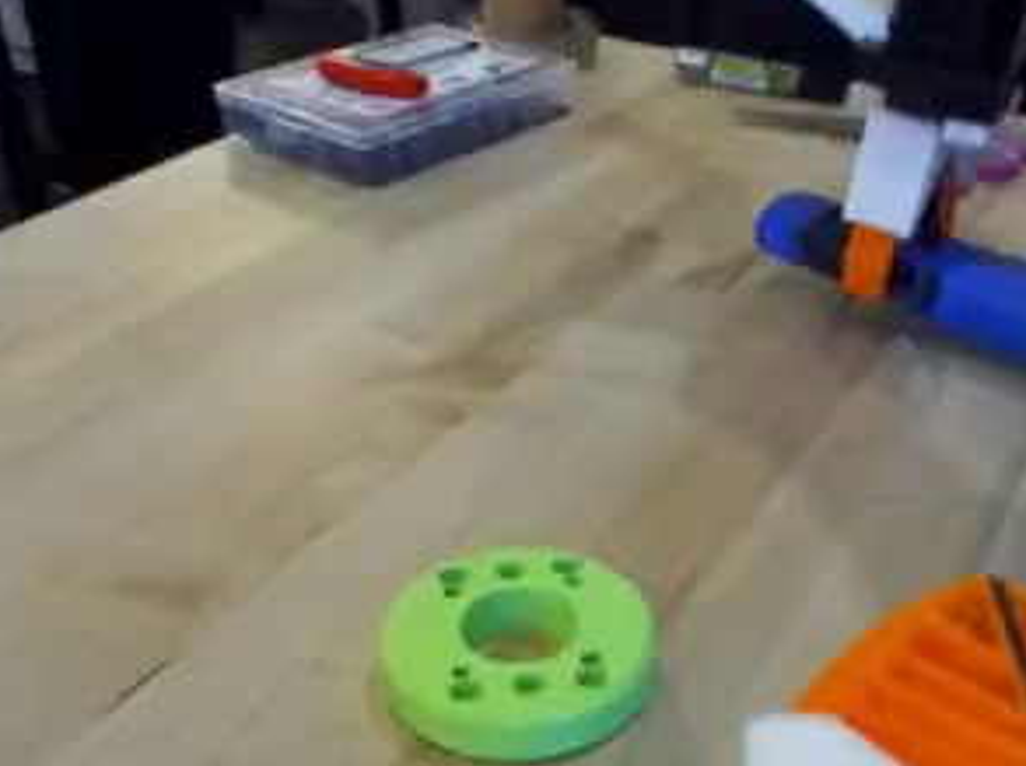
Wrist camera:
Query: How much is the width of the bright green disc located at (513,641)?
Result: 8.7 cm.
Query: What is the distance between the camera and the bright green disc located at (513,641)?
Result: 43.4 cm.
